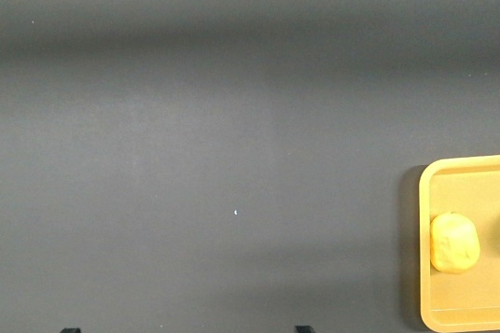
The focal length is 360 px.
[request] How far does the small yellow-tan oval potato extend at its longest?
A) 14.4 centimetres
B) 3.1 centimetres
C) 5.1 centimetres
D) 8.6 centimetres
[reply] D
